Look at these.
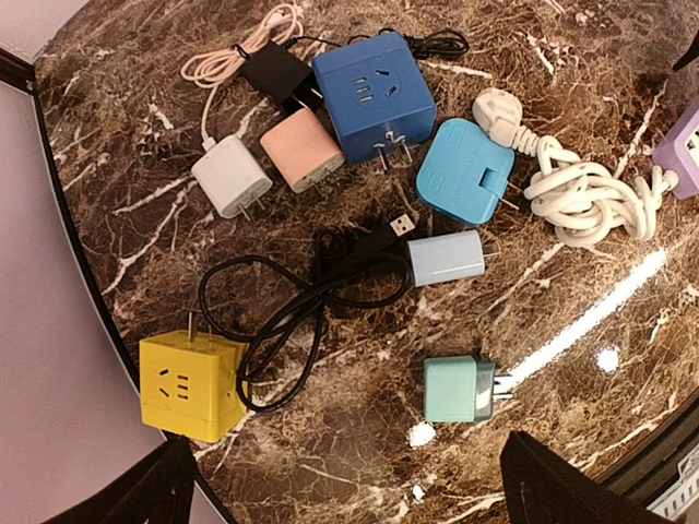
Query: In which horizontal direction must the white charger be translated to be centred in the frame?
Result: Right.
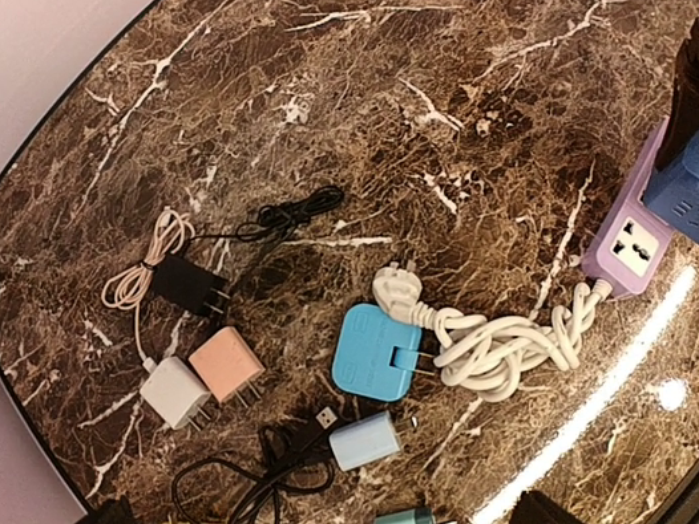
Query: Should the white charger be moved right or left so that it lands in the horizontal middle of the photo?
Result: Right.
